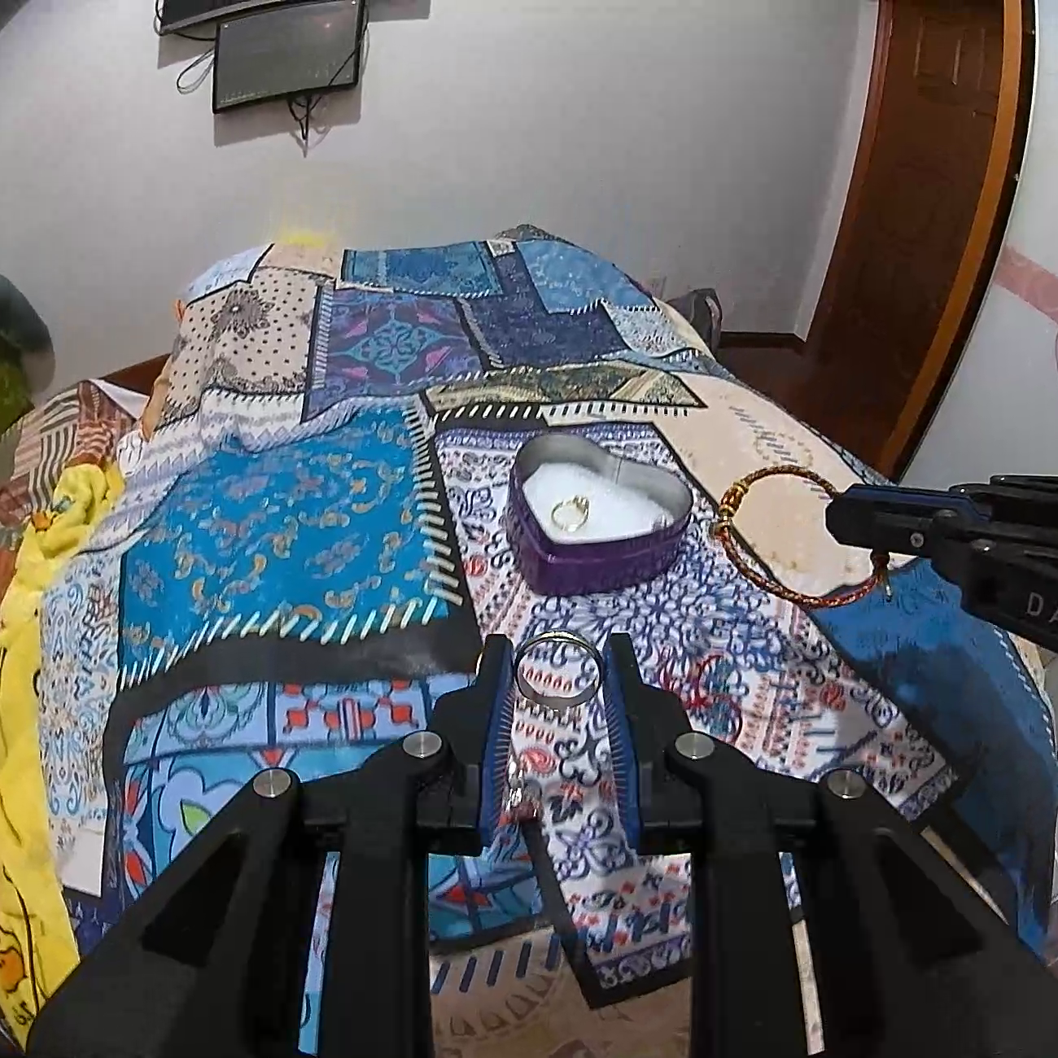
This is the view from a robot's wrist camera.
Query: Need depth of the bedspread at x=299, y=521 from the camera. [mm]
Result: 265 mm
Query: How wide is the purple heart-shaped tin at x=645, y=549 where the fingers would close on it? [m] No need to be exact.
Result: 0.09 m
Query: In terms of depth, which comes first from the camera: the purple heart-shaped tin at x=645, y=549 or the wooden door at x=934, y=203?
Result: The purple heart-shaped tin
